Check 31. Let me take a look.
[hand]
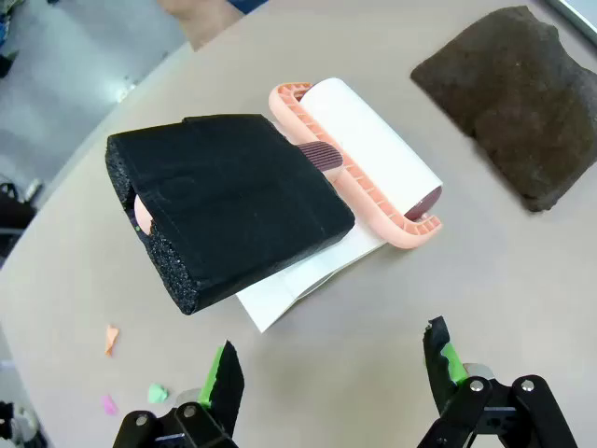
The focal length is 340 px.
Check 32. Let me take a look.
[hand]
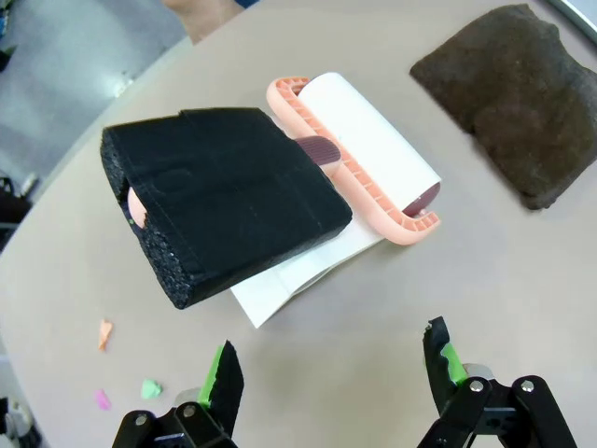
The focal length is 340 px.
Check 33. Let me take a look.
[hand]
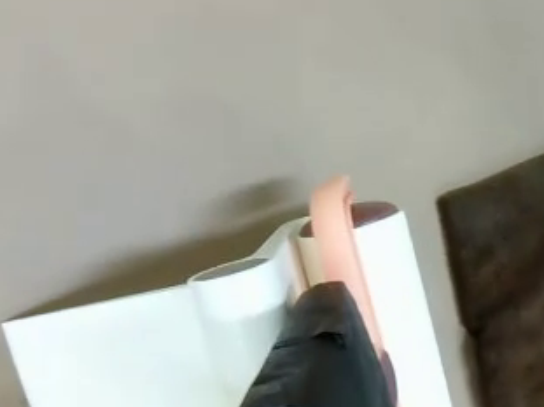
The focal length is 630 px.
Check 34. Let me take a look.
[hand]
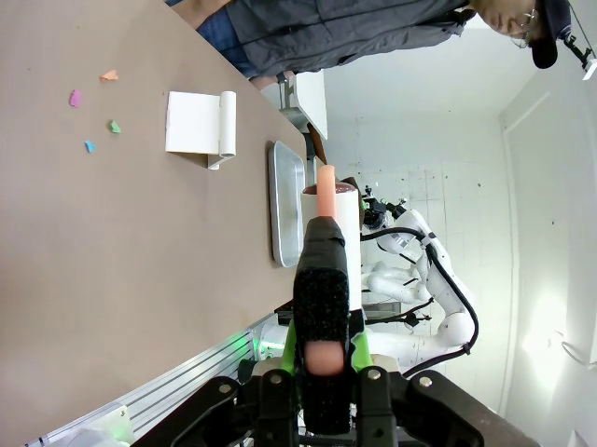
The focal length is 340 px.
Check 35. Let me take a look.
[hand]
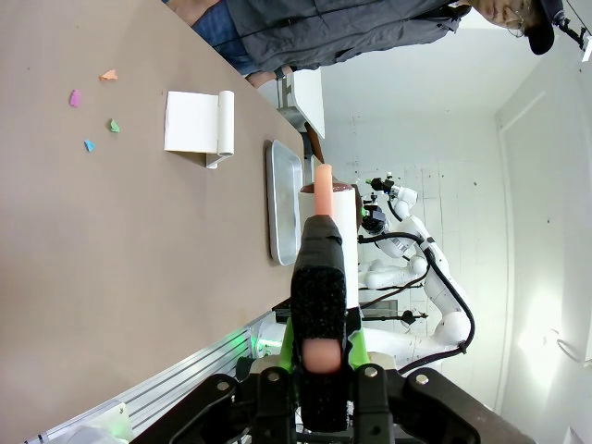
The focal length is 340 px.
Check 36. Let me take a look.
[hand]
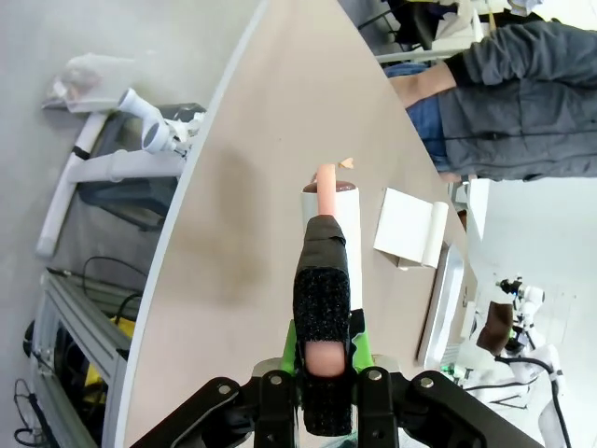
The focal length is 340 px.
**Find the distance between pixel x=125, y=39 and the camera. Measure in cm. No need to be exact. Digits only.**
89

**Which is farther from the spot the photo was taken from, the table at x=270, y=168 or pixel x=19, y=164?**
pixel x=19, y=164

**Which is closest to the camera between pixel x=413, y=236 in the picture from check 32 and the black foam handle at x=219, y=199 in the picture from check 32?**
black foam handle at x=219, y=199 in the picture from check 32

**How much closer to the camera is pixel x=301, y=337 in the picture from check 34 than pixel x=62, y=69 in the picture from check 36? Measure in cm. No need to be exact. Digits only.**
65

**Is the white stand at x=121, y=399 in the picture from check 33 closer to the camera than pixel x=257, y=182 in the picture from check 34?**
Yes

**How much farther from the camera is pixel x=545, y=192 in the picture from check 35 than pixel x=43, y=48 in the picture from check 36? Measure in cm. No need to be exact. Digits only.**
164

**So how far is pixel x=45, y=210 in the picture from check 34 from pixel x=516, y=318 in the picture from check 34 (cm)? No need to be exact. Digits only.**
407

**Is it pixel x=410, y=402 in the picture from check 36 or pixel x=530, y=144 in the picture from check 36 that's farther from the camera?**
pixel x=530, y=144 in the picture from check 36

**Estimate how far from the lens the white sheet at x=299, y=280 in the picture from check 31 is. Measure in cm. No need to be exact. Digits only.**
17

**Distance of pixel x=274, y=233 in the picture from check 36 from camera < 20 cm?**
No

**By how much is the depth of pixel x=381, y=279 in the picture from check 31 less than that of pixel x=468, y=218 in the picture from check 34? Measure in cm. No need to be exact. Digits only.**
317

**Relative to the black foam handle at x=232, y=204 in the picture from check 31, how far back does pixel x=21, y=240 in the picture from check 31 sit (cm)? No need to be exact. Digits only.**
19

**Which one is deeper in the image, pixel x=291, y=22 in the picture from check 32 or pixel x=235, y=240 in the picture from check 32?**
pixel x=291, y=22 in the picture from check 32

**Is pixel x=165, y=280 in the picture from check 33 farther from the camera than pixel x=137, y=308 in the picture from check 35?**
No

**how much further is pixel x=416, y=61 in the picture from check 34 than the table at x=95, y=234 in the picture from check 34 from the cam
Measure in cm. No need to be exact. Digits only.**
214

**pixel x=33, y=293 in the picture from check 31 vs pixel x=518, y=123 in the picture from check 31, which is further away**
pixel x=33, y=293 in the picture from check 31

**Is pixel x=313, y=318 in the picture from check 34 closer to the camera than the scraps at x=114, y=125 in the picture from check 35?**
Yes

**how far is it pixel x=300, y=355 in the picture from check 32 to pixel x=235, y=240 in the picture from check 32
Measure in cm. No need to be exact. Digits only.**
15

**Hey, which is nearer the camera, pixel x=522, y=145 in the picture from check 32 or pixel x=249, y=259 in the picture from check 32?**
pixel x=249, y=259 in the picture from check 32

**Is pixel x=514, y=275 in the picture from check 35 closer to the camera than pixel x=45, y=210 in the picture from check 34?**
No

